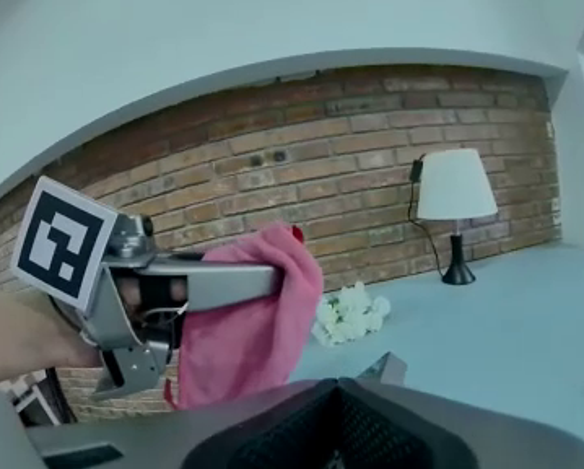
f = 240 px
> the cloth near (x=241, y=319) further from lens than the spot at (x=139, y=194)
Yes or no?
no
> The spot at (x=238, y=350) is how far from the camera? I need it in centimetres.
I'd say 17.7 cm.
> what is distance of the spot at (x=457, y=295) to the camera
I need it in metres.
0.498 m or so.
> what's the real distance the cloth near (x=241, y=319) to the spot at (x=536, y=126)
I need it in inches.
My estimate is 44.2 in.
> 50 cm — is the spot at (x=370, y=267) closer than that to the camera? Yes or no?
no
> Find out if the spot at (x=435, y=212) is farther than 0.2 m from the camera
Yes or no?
yes
